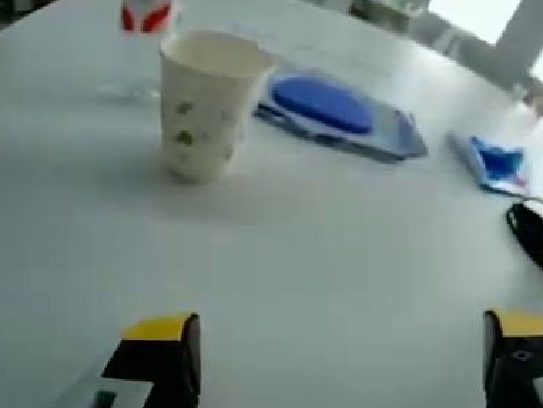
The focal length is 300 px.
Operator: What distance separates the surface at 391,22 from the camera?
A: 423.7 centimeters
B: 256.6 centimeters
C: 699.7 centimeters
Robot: B
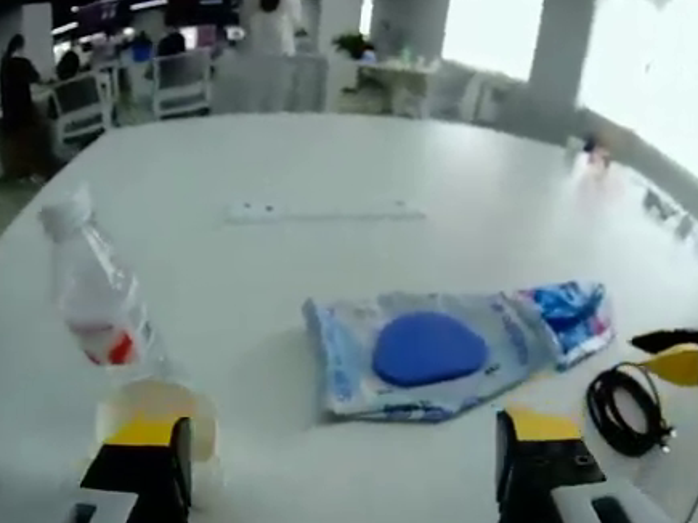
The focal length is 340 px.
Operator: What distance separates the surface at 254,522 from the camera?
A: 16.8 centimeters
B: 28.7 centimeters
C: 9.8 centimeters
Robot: A
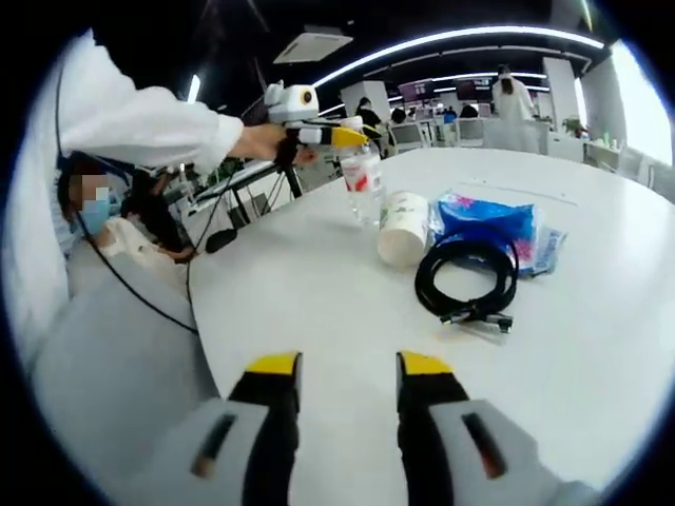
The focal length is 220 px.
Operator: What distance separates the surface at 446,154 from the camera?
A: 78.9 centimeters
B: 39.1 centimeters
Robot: A
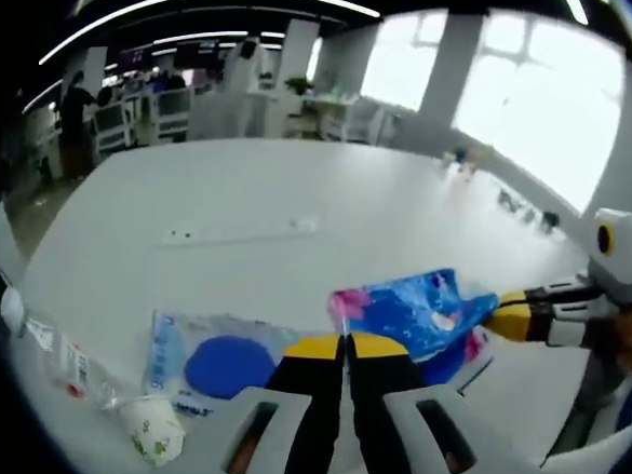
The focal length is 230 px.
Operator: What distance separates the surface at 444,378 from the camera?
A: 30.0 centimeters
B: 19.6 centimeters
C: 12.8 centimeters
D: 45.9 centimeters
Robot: C
